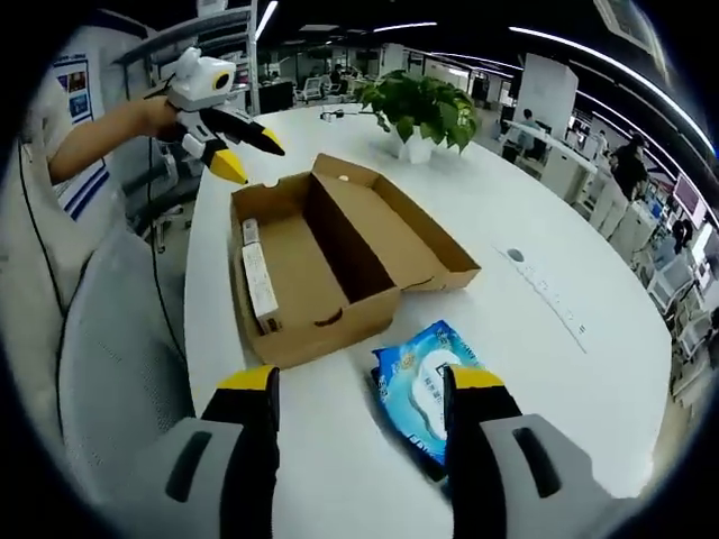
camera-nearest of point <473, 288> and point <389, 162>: point <473, 288>
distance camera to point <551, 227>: 0.500 m
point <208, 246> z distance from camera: 0.389 m
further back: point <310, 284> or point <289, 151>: point <289, 151>
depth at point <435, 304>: 0.326 m
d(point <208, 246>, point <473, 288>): 0.482 m
